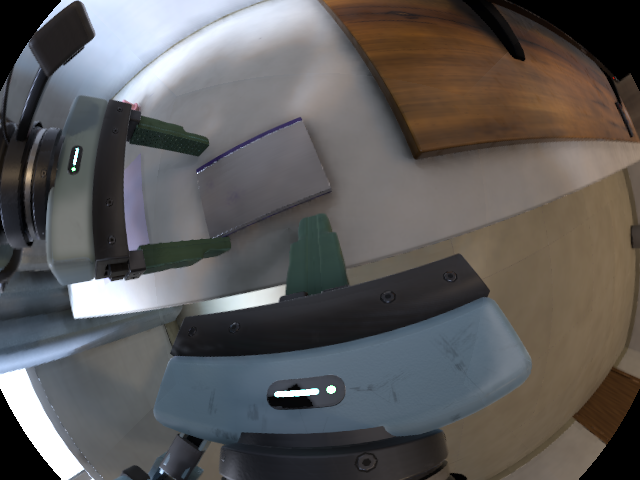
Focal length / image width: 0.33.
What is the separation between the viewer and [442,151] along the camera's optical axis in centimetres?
15.3

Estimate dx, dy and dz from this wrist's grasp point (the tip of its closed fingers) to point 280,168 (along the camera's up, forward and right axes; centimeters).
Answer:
(5.1, 1.7, -3.0)

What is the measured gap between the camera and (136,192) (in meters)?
0.208

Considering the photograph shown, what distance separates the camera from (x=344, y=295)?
0.208ft

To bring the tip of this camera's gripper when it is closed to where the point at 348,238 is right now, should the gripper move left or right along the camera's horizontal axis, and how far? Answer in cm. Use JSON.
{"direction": "right", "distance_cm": 2.6}

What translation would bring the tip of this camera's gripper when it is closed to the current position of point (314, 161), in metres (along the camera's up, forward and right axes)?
(0.055, 0.013, -0.002)

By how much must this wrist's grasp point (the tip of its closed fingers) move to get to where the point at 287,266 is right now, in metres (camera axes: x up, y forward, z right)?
(-0.032, 0.025, -0.025)

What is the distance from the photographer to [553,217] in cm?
59.1

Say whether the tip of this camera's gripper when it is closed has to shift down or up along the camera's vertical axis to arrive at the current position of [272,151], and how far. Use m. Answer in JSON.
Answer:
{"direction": "up", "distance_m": 0.068}

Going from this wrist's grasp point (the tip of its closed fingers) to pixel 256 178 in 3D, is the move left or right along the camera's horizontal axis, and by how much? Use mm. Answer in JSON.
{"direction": "left", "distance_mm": 52}

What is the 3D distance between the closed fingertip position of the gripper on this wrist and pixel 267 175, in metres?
0.064

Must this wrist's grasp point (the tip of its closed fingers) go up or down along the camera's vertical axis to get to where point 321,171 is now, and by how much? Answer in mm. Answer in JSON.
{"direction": "up", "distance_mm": 46}

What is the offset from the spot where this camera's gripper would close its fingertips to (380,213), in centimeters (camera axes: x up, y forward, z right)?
(1.3, 1.8, 5.3)

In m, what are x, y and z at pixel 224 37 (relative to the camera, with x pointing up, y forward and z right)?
(0.332, 0.209, -0.157)

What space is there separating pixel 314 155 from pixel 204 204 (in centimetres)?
11.1

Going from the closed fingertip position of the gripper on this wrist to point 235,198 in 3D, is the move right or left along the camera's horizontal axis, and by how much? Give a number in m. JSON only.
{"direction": "left", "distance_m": 0.071}

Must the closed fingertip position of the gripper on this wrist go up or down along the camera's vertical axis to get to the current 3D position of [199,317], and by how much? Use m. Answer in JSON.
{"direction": "down", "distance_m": 0.040}

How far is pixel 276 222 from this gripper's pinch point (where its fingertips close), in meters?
0.045

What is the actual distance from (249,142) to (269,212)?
7.2 centimetres

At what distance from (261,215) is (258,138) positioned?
0.073m
